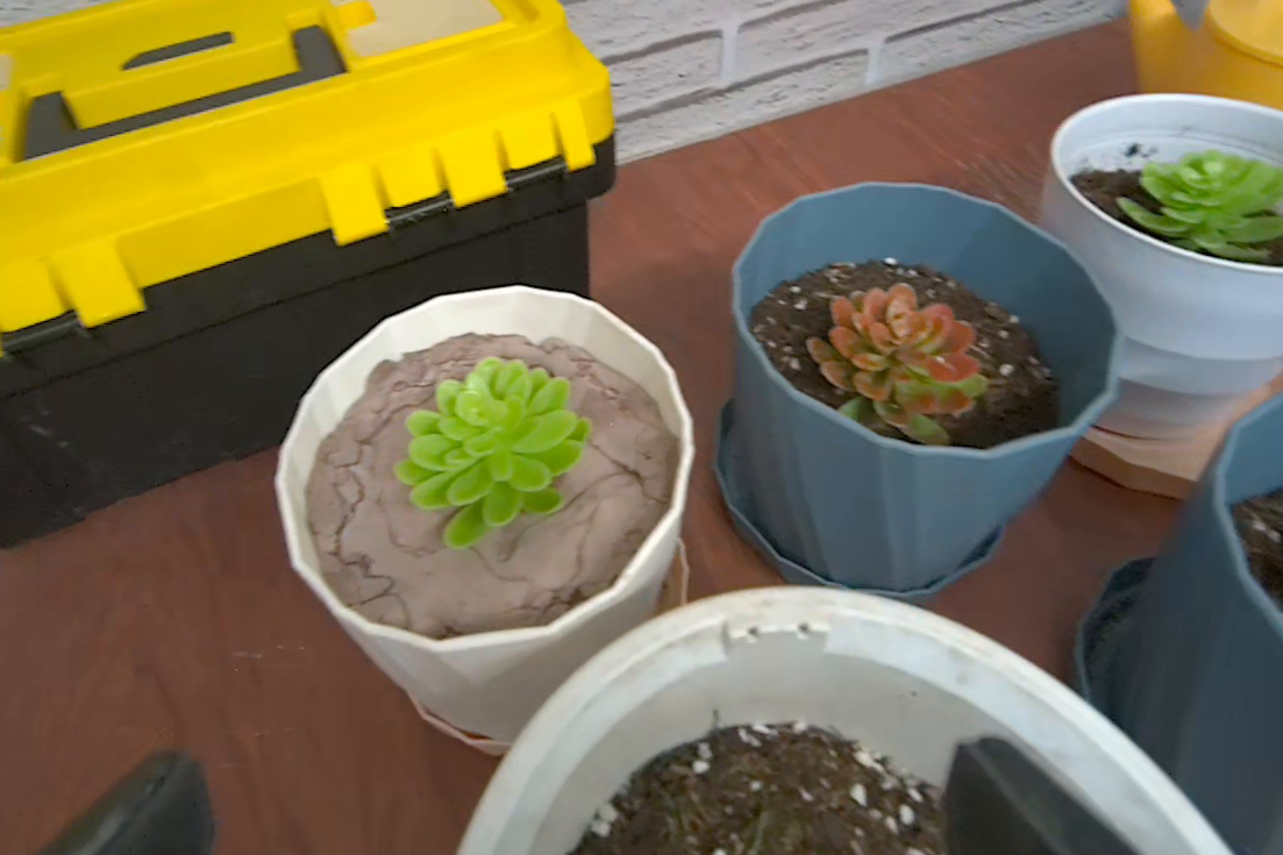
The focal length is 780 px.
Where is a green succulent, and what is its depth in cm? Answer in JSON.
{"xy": [503, 433], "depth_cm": 26.9}
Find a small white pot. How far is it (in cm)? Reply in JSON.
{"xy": [845, 661], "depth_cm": 20.3}
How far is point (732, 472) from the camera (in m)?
0.376
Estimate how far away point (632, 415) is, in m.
0.296
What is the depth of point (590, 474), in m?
0.285
